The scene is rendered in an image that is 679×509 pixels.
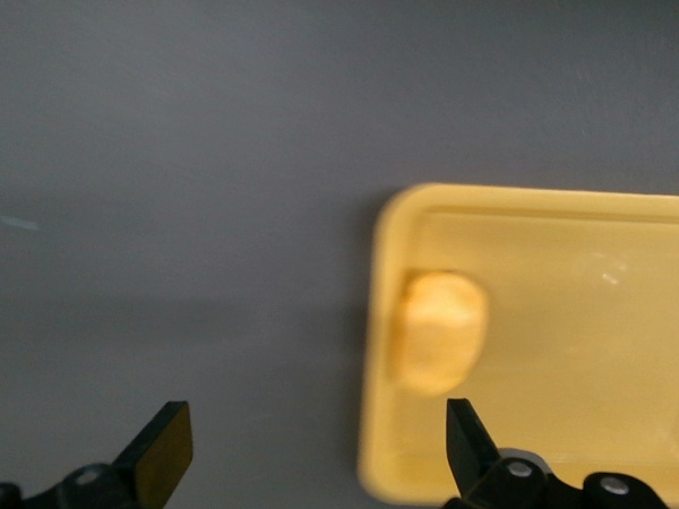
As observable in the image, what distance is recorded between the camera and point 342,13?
0.29 m

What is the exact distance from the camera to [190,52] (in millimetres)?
293

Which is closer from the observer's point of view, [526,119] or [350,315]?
[526,119]

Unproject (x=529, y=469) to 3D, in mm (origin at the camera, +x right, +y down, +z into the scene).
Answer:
(45, 52, 102)

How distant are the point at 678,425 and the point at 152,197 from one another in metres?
0.46

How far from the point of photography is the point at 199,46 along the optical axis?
29.2 cm

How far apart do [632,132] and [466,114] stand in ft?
0.39

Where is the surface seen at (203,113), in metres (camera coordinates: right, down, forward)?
(-0.093, -0.097, 0.303)

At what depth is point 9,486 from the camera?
0.10 m

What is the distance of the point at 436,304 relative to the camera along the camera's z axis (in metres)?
0.30

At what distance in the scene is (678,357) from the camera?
340mm

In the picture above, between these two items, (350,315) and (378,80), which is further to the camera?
(350,315)

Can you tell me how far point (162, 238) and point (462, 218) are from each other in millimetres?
220

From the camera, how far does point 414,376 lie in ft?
1.01

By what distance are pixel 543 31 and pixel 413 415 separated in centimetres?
29.8

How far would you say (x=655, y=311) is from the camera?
13.01 inches

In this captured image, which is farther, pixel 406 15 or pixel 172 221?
pixel 172 221

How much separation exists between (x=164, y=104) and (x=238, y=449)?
0.28 m

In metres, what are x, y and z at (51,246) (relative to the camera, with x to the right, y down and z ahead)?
(-0.215, -0.006, 0.329)

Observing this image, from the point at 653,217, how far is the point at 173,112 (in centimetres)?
34.8

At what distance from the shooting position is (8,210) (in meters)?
0.32
